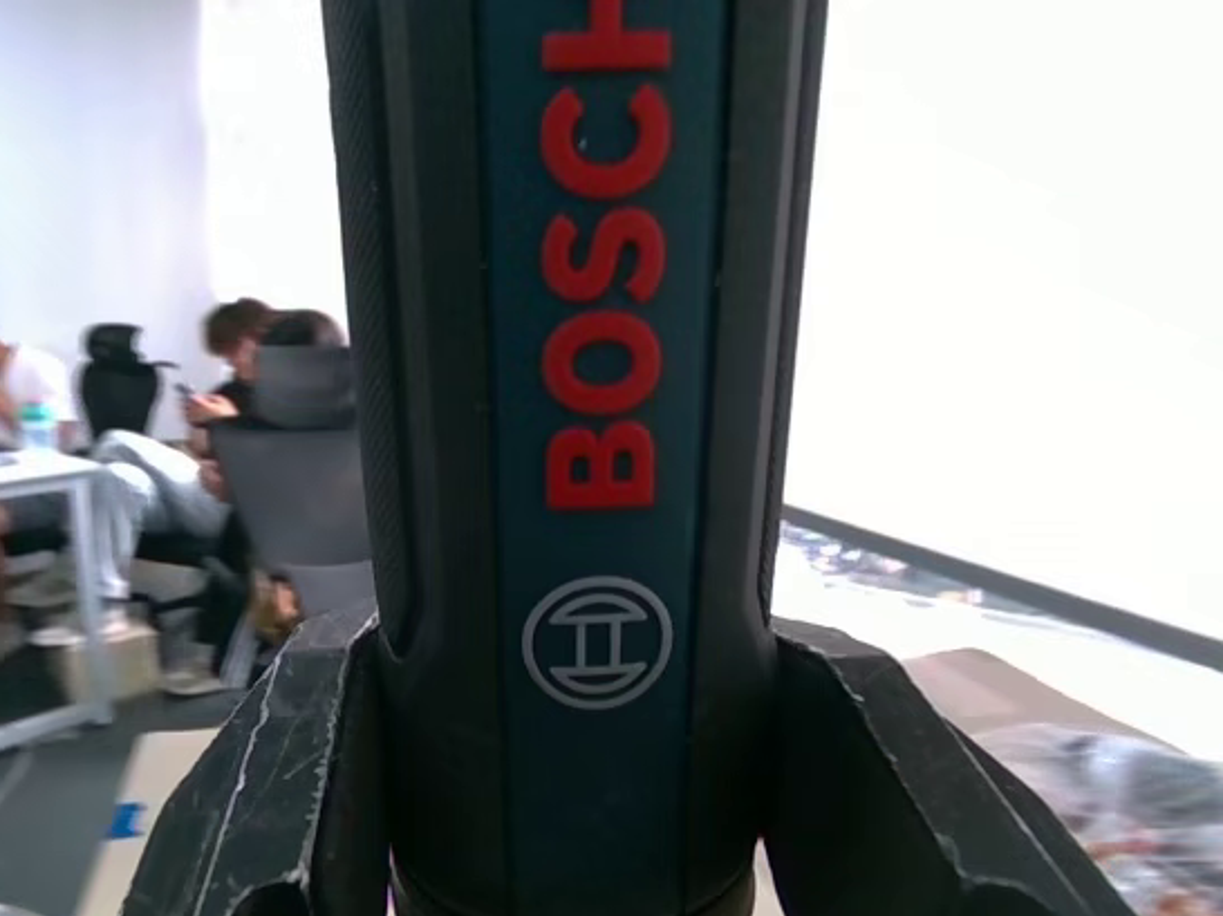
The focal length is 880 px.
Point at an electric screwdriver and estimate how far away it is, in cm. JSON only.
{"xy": [574, 178], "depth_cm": 5.7}
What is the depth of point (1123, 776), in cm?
56.1
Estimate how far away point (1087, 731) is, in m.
0.624
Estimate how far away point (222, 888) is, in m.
0.056
